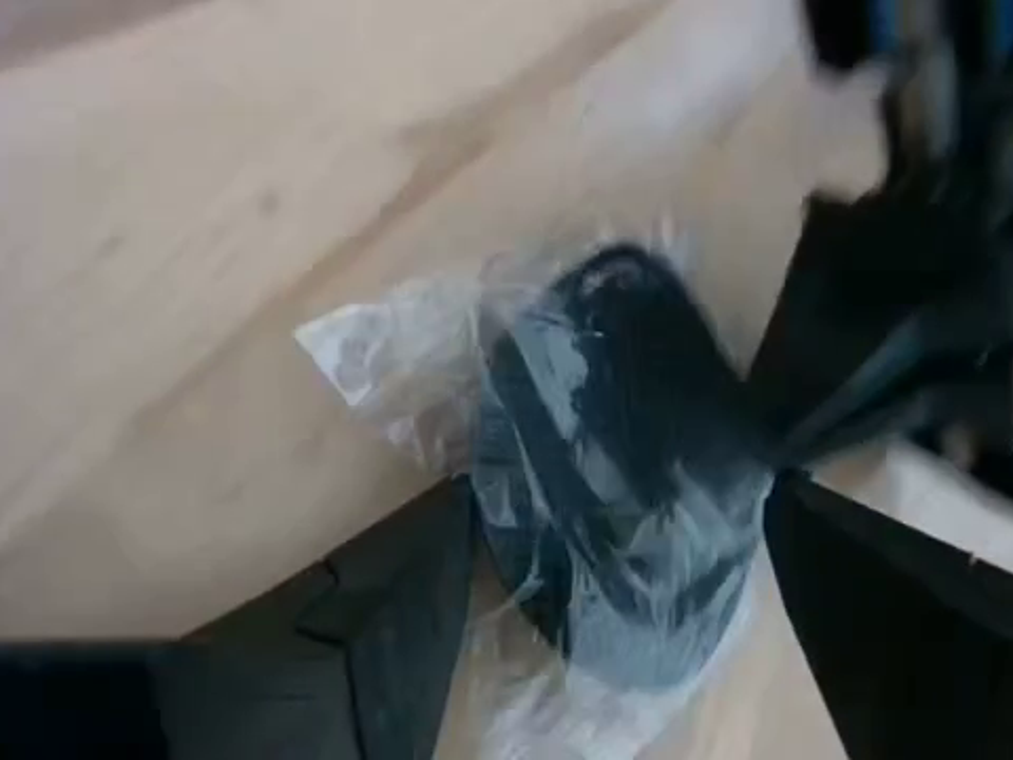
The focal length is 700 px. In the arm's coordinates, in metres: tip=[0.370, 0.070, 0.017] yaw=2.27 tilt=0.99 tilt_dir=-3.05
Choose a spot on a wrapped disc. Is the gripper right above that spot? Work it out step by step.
Wrapped disc: at (610, 444)
Spot straight below the gripper: (563, 516)
Offset right in the picture ≈ 0.011 m
Offset up in the picture ≈ 0.014 m
Picture right, in the arm's axes = (cos(yaw), sin(yaw)) = (cos(2.27), sin(2.27)) = (-0.644, 0.765)
Picture up, in the arm's axes = (-sin(yaw), cos(yaw)) = (-0.765, -0.644)
Move = offset right × picture right + offset up × picture up = 0.011 × (-0.644, 0.765) + 0.014 × (-0.765, -0.644) = (-0.018, -0.001) m
Goal = tip + move = (0.370, 0.070) + (-0.018, -0.001) = (0.352, 0.069) m
Distance to move = √((-0.018)² + (-0.001)²) = 0.018 m
Lined up (within 0.02 m)? 0.018 < 0.02, so yes
